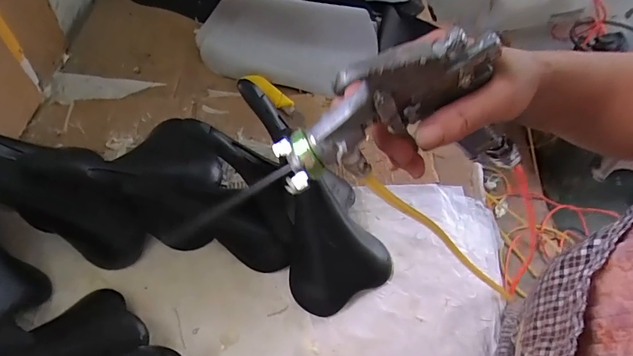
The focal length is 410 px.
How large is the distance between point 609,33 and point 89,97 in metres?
1.72

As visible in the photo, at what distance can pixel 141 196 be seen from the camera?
536mm

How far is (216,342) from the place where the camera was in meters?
0.54

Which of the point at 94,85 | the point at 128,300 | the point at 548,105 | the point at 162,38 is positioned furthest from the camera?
the point at 162,38

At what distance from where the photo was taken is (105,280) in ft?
1.88

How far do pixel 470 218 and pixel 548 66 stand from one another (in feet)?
1.45

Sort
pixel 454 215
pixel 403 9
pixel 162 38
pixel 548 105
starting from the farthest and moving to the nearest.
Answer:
pixel 403 9 → pixel 162 38 → pixel 454 215 → pixel 548 105

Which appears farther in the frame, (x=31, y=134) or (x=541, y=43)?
(x=541, y=43)

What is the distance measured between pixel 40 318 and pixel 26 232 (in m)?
0.13

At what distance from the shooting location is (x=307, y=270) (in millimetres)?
585

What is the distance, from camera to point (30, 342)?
0.46 metres

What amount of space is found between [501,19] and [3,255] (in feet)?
4.76

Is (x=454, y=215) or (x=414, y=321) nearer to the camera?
(x=414, y=321)

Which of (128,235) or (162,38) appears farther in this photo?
(162,38)

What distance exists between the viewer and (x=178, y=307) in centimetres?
56.0

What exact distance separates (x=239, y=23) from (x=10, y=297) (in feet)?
2.02

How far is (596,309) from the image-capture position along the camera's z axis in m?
0.26

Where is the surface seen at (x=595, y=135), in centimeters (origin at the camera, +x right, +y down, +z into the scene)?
(24.6, -3.8, 36.0)

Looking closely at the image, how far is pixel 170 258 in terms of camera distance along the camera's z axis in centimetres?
59.4

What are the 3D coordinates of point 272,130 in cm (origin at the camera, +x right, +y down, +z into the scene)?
(-6.2, -6.7, 57.3)

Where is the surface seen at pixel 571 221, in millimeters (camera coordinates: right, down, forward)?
(1042, 180, 1670)

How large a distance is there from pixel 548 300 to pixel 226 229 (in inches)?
15.93

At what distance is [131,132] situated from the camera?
2.351 ft
